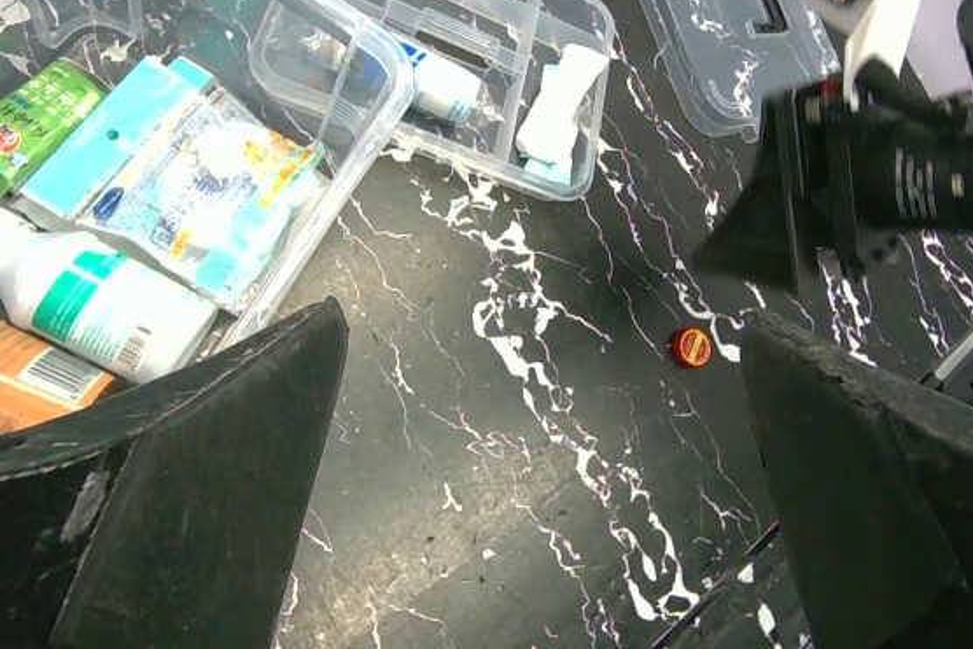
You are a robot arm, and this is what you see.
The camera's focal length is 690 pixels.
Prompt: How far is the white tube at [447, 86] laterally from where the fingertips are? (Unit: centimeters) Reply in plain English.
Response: Roughly 5.7 cm to the left for the white tube at [447, 86].

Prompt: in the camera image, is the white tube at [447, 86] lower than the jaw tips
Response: No.

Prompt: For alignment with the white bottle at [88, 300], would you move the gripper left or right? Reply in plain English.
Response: Left, as far as I can tell.

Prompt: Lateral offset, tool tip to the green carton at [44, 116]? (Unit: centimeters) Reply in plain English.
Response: Estimate: 22.0 cm to the left.

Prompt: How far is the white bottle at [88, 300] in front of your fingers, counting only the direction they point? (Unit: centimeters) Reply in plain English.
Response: 7.0 cm or so.

